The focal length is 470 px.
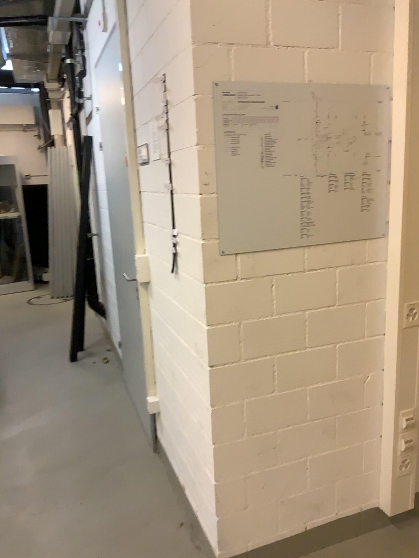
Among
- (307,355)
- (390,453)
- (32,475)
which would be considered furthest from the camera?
(32,475)

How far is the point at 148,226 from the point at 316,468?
126 cm

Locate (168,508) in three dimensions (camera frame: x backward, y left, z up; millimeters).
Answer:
(-2229, 194, -1127)

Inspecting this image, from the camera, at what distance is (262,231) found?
62.0 inches

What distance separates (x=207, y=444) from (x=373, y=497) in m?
0.84

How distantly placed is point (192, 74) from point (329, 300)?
92cm

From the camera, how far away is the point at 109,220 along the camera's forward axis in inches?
125

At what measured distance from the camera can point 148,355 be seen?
2475 mm

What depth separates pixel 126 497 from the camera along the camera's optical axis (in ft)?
7.62

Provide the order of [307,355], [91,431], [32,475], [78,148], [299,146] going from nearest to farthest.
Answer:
1. [299,146]
2. [307,355]
3. [32,475]
4. [91,431]
5. [78,148]

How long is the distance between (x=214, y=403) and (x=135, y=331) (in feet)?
3.55

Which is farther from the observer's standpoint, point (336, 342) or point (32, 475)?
point (32, 475)

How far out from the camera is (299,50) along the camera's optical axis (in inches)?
59.4

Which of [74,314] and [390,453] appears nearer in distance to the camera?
[390,453]

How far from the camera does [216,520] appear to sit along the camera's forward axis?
5.69ft

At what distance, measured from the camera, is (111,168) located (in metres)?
2.92

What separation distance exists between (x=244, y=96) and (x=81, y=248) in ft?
9.35

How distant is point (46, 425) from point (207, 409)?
6.13ft

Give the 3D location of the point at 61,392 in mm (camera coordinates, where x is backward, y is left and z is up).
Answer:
(-3541, 1123, -911)

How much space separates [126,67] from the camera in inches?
82.4

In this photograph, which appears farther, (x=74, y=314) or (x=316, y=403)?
(x=74, y=314)

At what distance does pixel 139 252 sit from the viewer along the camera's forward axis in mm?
2314

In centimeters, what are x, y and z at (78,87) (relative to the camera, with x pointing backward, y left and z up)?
(-383, 107, 153)
